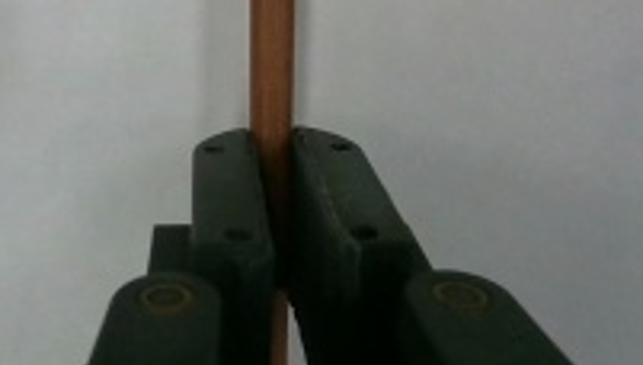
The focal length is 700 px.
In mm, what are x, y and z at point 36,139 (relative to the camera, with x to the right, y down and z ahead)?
(-48, -7, 112)

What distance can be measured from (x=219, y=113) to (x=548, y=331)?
67mm

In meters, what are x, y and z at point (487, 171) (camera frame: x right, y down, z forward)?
(0.027, -0.002, 0.121)

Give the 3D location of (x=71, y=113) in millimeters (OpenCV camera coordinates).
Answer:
(-42, -11, 112)

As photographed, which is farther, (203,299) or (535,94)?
(535,94)

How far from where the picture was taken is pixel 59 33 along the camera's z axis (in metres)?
0.109

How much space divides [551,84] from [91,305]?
0.282 feet

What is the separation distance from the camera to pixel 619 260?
0.127 meters

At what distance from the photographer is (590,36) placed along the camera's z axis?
120 mm

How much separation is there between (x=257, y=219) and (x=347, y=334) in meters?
0.015

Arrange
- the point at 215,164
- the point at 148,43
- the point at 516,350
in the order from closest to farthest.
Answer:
the point at 516,350
the point at 215,164
the point at 148,43

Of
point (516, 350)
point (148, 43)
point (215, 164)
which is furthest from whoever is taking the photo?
point (148, 43)

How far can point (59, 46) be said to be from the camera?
109 millimetres

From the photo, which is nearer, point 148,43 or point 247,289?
point 247,289

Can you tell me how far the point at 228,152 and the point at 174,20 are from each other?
31 millimetres

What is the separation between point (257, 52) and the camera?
0.325ft

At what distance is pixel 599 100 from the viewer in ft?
0.399

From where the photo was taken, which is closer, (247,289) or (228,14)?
(247,289)

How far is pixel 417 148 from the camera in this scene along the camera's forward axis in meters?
0.119

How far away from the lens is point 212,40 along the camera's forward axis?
0.369 feet

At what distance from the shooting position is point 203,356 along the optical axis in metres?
0.060

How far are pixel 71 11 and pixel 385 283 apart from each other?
0.070m
